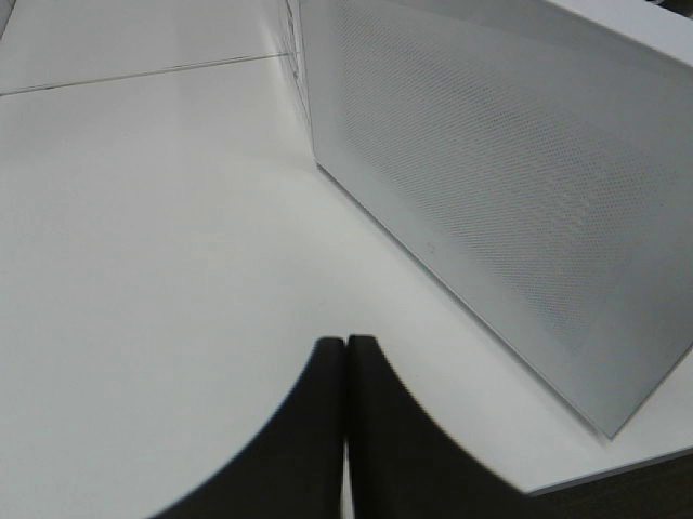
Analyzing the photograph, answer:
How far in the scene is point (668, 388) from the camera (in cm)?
36.4

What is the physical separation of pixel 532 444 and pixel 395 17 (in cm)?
27.8

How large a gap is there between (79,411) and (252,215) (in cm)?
20.4

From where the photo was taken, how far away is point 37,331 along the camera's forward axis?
1.351ft

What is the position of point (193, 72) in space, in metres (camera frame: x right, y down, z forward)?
(-0.178, -0.192, 0.633)

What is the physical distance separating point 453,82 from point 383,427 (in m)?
0.26

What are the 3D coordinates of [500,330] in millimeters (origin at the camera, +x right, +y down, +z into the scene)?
(112, 68, 384)

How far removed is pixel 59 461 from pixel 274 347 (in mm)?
154

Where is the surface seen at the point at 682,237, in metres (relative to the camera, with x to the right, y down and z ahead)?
(0.141, 0.001, 0.224)

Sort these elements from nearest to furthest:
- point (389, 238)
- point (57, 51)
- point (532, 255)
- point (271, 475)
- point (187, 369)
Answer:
point (271, 475), point (532, 255), point (187, 369), point (389, 238), point (57, 51)

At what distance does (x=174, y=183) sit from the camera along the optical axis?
0.51 metres

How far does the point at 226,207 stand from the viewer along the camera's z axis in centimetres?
48.9

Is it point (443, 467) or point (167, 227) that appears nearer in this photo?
point (443, 467)

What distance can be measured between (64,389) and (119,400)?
0.138 feet

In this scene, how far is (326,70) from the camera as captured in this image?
42.2cm

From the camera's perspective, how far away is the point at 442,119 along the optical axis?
12.78 inches

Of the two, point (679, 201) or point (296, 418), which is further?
point (679, 201)

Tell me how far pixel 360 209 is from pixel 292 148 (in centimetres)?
10.9

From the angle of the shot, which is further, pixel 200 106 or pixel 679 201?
pixel 200 106

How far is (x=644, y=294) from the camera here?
25.5 centimetres

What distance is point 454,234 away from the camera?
1.221ft

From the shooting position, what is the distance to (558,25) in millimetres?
229

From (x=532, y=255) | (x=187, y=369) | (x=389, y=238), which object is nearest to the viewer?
(x=532, y=255)
